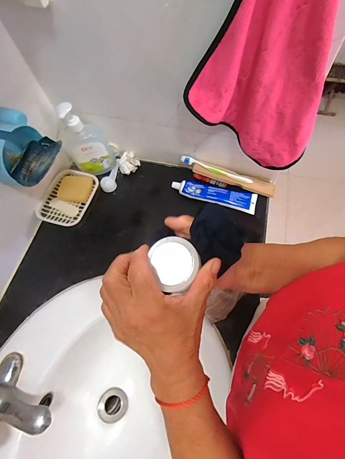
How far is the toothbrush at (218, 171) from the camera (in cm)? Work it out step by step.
Edges: (180, 158), (252, 182)
Actual span across the line of sight ≈ 18.5 cm
Apparent span = √((252 - 180)² + (182 - 158)²) = 76 px
Focal length ≈ 260 px
Distance = focal length · actual span / apparent span = 260 · 18.5 / 76 = 63.3 cm
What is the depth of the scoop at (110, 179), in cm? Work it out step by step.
Edges: (116, 159), (113, 191)
Actual span across the line of sight ≈ 8.1 cm
Apparent span = √((116 - 113)² + (191 - 159)²) = 32 px
Distance = focal length · actual span / apparent span = 260 · 8.1 / 32 = 65.8 cm
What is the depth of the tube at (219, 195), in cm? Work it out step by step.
Edges: (170, 186), (256, 205)
Actual span across the line of sight ≈ 21.0 cm
Apparent span = √((256 - 170)² + (205 - 186)²) = 88 px
Distance = focal length · actual span / apparent span = 260 · 21.0 / 88 = 62.0 cm
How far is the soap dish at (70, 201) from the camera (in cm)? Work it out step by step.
Edges: (81, 171), (53, 224)
Actual span across the line of sight ≈ 14.0 cm
Apparent span = √((81 - 53)² + (224 - 171)²) = 60 px
Distance = focal length · actual span / apparent span = 260 · 14.0 / 60 = 60.7 cm
